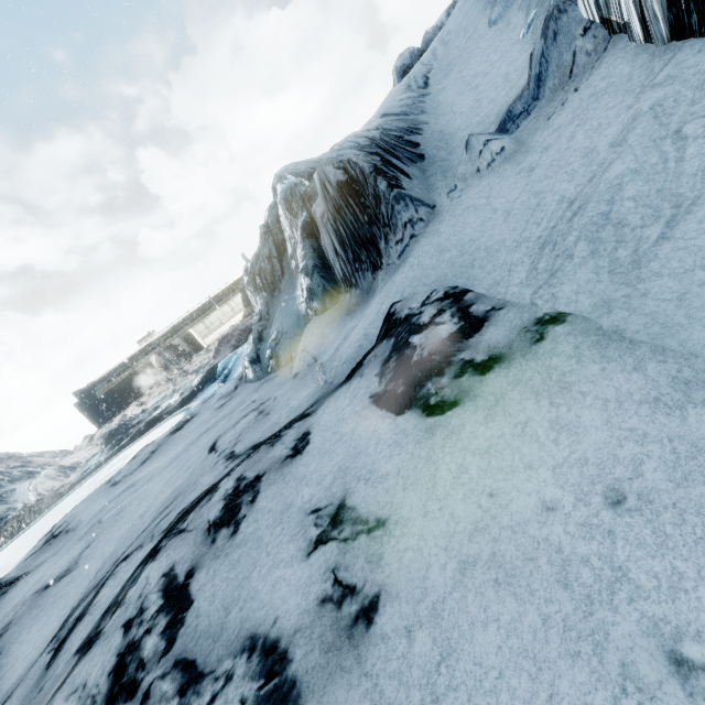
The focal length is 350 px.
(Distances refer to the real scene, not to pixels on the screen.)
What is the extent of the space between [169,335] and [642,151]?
49.0 metres

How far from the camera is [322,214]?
25.3ft

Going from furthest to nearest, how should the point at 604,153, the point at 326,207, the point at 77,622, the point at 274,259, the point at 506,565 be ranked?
the point at 274,259 > the point at 326,207 > the point at 77,622 > the point at 604,153 > the point at 506,565

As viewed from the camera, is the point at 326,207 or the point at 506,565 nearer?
the point at 506,565

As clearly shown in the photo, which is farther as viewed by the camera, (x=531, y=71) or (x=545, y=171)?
(x=531, y=71)

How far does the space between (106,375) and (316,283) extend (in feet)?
138

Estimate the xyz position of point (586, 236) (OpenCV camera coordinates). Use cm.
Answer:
(206, -102, 311)

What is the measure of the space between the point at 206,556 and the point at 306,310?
6.96m

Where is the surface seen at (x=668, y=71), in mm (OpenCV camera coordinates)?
(2936, -2618, 3279)

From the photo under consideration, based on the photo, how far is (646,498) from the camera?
1586 mm

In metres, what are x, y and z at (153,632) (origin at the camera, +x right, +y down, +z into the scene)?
(-1.44, 2.02, 2.54)

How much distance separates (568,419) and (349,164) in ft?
20.8

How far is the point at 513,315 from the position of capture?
3.25 metres

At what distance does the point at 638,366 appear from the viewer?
83.5 inches

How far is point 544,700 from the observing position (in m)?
1.29

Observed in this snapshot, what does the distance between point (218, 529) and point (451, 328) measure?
9.70ft

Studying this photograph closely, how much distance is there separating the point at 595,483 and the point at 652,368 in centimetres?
82

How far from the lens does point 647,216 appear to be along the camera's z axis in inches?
108

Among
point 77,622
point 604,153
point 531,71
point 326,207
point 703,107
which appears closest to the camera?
point 703,107

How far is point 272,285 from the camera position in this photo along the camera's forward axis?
1133 centimetres

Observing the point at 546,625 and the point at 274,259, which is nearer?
the point at 546,625

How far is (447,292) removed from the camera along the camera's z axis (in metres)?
4.32

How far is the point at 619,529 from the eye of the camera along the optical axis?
1559mm
